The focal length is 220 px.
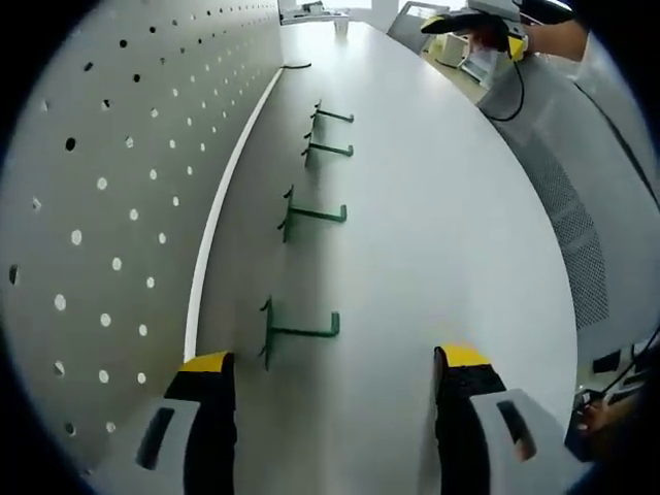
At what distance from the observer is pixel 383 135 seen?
0.20m

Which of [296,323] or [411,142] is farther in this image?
[411,142]

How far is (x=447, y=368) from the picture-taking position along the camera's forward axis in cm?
7.6

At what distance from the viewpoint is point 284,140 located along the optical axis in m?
0.20

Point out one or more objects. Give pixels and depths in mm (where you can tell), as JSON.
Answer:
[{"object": "long white table", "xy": [442, 205], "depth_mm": 162}, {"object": "upright pegboard", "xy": [113, 186]}, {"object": "white counter", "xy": [433, 237], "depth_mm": 150}]

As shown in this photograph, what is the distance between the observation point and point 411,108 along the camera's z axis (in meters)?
0.23

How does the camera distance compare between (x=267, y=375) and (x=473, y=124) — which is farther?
(x=473, y=124)

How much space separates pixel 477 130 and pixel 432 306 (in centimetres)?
26.7

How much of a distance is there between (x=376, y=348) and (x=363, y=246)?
0.07m

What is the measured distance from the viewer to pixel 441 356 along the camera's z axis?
95 mm

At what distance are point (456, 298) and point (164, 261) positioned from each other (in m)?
0.19

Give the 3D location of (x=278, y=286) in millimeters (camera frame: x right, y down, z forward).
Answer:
(-35, 22, 136)

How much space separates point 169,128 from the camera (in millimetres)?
86

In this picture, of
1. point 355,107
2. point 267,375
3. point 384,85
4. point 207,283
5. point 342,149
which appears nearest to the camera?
point 267,375

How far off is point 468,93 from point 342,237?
0.44 metres

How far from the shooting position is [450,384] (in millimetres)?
64

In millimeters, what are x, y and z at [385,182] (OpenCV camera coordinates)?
(43, -58, 172)

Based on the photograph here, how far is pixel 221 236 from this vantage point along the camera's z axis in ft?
0.50
